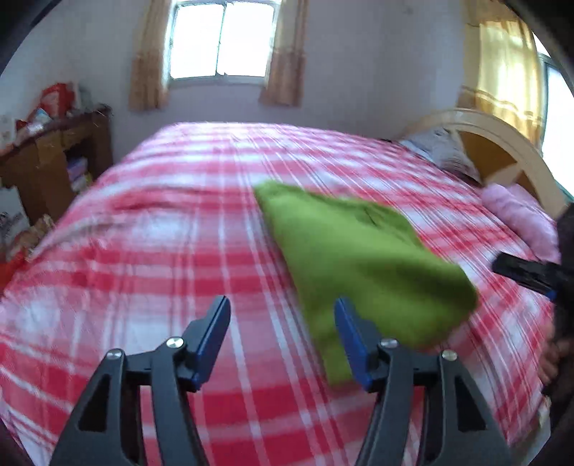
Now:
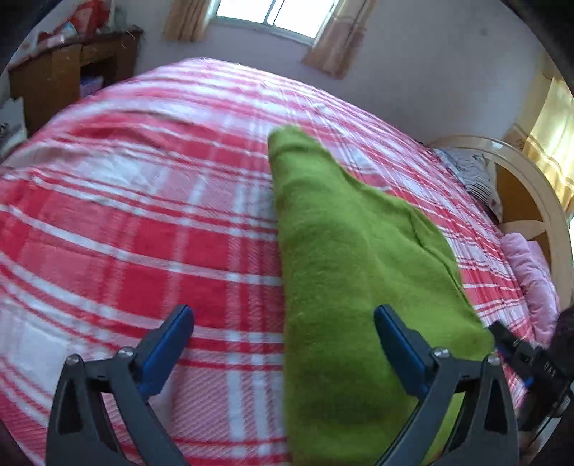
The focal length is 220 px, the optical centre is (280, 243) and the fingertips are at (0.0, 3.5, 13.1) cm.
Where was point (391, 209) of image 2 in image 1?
[349, 210]
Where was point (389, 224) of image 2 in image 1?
[350, 219]
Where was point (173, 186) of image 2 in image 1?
[205, 233]
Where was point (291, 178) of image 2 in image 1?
[275, 214]
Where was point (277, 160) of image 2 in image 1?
[265, 200]
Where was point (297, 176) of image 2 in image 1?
[279, 212]
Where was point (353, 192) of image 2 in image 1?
[320, 210]
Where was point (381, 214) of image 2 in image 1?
[344, 215]
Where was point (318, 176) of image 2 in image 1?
[292, 208]
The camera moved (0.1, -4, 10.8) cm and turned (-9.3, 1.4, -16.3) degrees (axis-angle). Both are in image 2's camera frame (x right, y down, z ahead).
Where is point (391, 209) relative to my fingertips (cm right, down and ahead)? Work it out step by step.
Same point in image 1: (349, 210)
Lens distortion: too large to triangulate
Depth by eye: about 22.9 cm
Right of the camera: about 12.8 cm
Down from the camera: about -3.9 cm
From the fingertips = (right, down, depth) - fingertips = (12.8, -3.9, 22.9) - (0.0, 3.5, 13.1) = (12.8, -7.4, 9.8) cm
Between the fingers? no
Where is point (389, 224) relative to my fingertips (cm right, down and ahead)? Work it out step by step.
Same point in image 1: (350, 219)
Lens distortion: too large to triangulate
Depth by eye: about 20.8 cm
Right of the camera: about 11.3 cm
Down from the camera: about -2.0 cm
From the fingertips = (right, down, depth) - fingertips = (11.3, -2.0, 20.8) - (0.0, 3.5, 13.1) = (11.3, -5.5, 7.7) cm
Between the fingers? no
